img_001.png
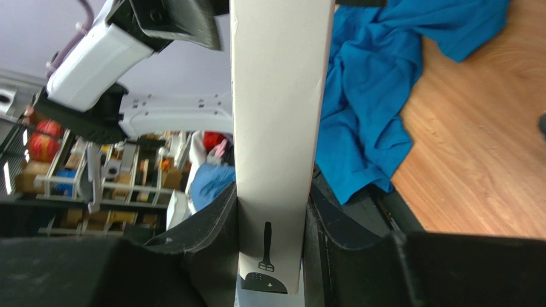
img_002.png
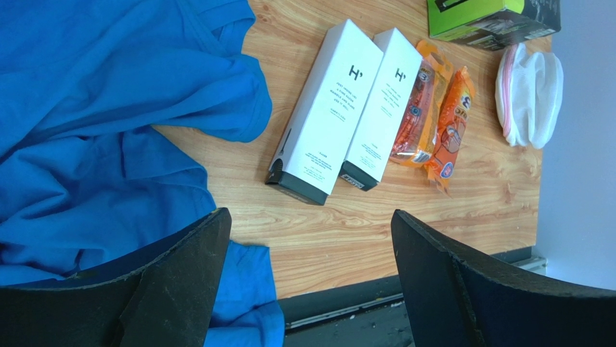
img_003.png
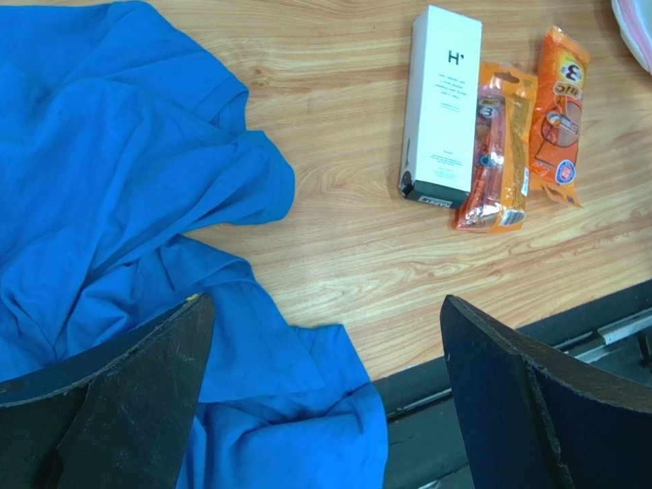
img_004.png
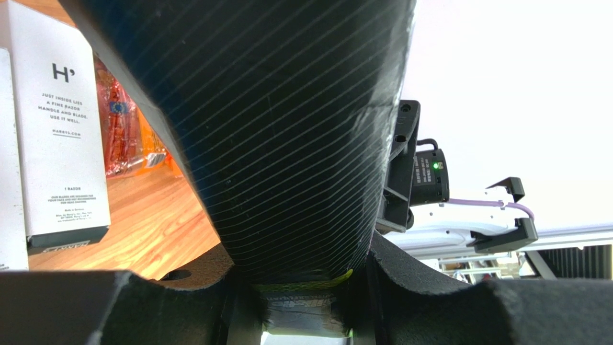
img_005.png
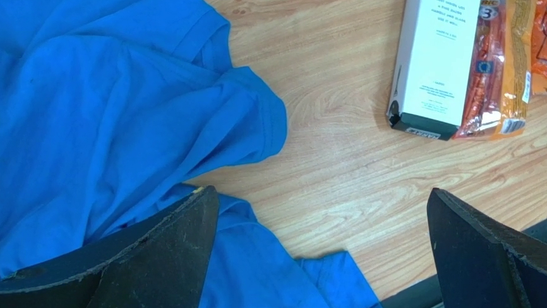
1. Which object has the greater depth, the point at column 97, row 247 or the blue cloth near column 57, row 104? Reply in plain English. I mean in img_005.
Comparing how far the point at column 97, row 247 and the blue cloth near column 57, row 104 are from the camera, the farther is the blue cloth near column 57, row 104.
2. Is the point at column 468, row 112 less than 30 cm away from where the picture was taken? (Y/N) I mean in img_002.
N
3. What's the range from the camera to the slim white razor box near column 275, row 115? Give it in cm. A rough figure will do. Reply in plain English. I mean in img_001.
Relative to the camera, the slim white razor box near column 275, row 115 sits at a depth of 10 cm.
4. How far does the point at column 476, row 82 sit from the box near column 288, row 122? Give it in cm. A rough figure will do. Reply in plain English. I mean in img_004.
Going straight from the box near column 288, row 122 to the point at column 476, row 82 covers 76 cm.
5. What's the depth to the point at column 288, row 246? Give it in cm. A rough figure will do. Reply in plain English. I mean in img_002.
The point at column 288, row 246 lies at roughly 32 cm from the camera.
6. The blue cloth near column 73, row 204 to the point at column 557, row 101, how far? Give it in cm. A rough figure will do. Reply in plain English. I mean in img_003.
The point at column 557, row 101 lies at a distance from the blue cloth near column 73, row 204 of about 44 cm.
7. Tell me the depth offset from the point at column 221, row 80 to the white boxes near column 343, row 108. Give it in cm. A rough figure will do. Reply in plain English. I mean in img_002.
The extra depth of the white boxes near column 343, row 108 over the point at column 221, row 80 is 6 cm.
